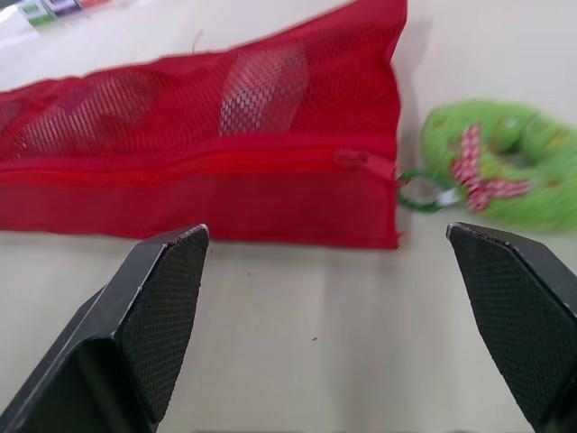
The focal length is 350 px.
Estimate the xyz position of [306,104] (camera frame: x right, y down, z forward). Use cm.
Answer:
(0.9, -6.2, 19.1)

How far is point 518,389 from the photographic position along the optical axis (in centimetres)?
7.1

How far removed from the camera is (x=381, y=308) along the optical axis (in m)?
0.129

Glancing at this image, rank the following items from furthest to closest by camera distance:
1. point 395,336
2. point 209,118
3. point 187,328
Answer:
point 209,118 > point 395,336 > point 187,328

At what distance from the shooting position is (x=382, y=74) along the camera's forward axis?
0.187 meters

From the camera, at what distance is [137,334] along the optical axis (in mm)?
60

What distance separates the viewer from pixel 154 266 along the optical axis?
0.068m

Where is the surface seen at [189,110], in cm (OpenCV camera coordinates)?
(-6.2, -6.6, 21.4)

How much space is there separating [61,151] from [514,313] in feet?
0.872

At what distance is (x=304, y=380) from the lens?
0.405 ft

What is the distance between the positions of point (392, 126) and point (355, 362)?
10.9cm

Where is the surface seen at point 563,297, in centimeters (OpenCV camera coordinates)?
(4.7, 1.4, 6.0)

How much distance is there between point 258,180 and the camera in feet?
0.538

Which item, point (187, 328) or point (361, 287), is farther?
point (361, 287)

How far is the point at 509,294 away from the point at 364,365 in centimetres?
6.2

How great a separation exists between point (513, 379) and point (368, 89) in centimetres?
15.0

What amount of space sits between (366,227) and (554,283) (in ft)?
0.280

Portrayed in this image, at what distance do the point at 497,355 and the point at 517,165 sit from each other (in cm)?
9.7

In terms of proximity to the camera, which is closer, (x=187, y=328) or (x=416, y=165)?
(x=187, y=328)

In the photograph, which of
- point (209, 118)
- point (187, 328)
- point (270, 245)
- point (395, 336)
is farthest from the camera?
point (209, 118)

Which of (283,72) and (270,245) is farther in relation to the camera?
(283,72)

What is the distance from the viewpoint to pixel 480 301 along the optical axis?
8.5 centimetres

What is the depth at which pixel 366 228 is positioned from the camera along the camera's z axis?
0.479 feet
